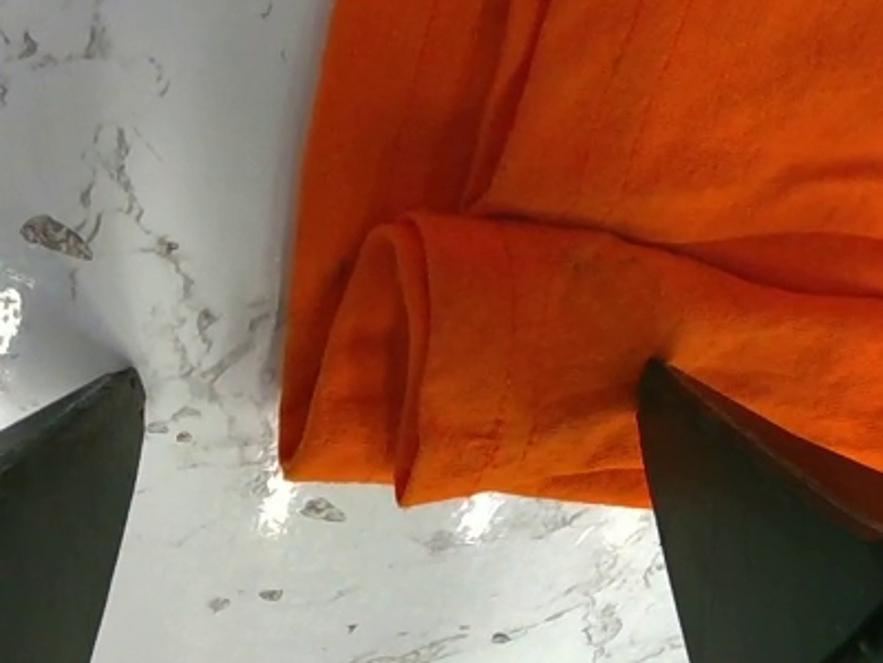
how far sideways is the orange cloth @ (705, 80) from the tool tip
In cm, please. 4.5 cm to the right
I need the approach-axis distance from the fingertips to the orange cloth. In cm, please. 1.8 cm
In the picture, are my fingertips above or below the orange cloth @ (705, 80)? below
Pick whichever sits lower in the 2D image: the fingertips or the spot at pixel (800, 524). the spot at pixel (800, 524)
